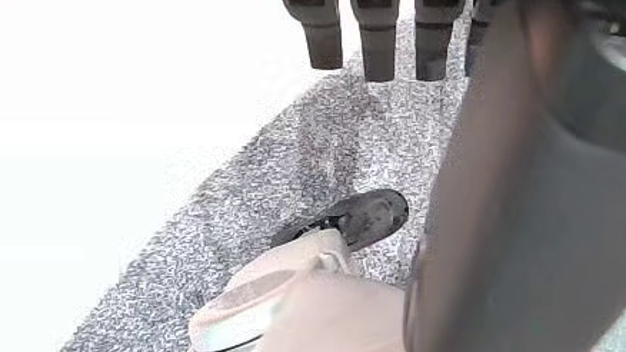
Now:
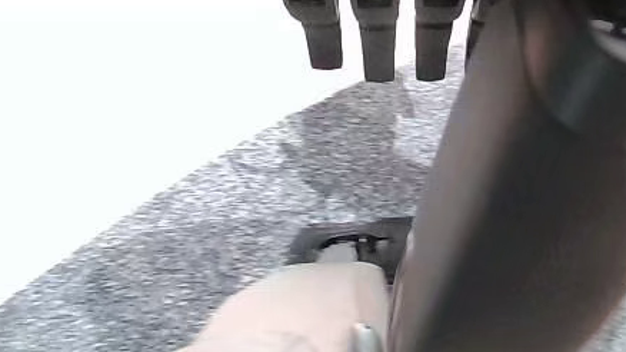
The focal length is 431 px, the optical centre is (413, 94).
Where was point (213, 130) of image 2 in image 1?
[163, 195]
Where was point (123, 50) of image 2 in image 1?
[59, 153]
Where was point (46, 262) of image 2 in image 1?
[54, 348]
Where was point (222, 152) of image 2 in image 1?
[176, 210]
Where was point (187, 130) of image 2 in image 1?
[140, 203]
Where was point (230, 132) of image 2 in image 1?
[178, 192]
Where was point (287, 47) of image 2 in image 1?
[205, 107]
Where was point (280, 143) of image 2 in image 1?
[224, 188]
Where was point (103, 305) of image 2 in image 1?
out of view
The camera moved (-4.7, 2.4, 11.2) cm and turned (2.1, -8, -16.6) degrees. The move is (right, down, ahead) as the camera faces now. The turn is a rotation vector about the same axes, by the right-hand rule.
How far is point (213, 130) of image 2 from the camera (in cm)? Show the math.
Match in image 1: (163, 195)
Lens distortion: small
Corrected for the turn = (163, 195) rotated by (-2.1, 8, 16.6) degrees = (217, 141)
Parallax in y = 141 − 130 = 11 px
Pixels from centre = 141 − 94 = 47 px
Depth = (focal length × move down − pixels from centre × move ahead) / parallax = (431 × 2.4 − 47 × 11.2) / 11 = (1034.4 − 526.4) / 11 = 508 / 11 = 46.2 cm
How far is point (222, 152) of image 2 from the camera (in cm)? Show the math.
Match in image 1: (176, 210)
Lens distortion: small
Corrected for the turn = (176, 210) rotated by (-2.1, 8, 16.6) degrees = (224, 158)
Parallax in y = 158 − 152 = 6 px, too small to triangulate
Estimated depth ≈ 45.6 cm
